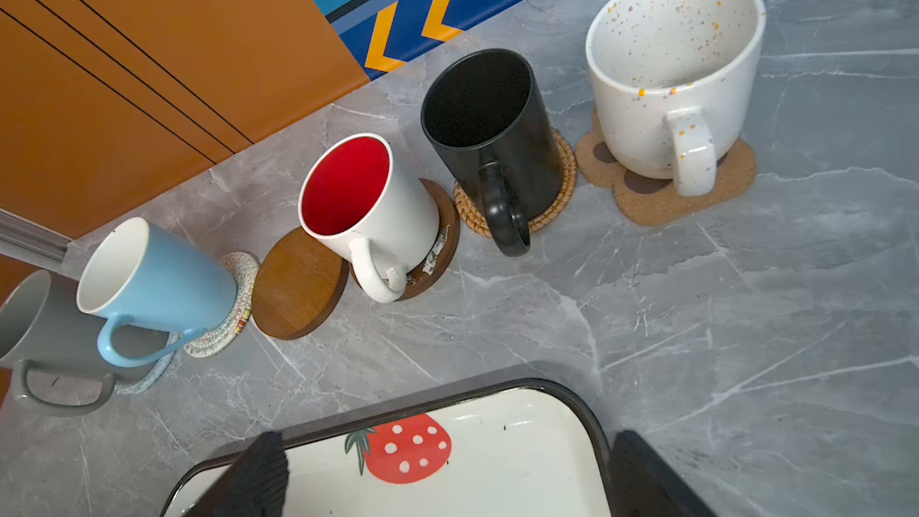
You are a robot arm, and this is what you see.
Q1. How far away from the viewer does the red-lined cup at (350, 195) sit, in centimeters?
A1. Around 34.4 centimeters.

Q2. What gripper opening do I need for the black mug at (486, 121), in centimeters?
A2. That'd be about 7.1 centimeters.

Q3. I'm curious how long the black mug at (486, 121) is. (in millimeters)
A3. I'd put the black mug at (486, 121) at 122 millimeters.

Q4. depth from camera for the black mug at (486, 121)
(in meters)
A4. 0.326 meters.

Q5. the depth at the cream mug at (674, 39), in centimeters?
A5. Approximately 28.1 centimeters.

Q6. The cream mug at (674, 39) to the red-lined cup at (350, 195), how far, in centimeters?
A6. About 26.2 centimeters.

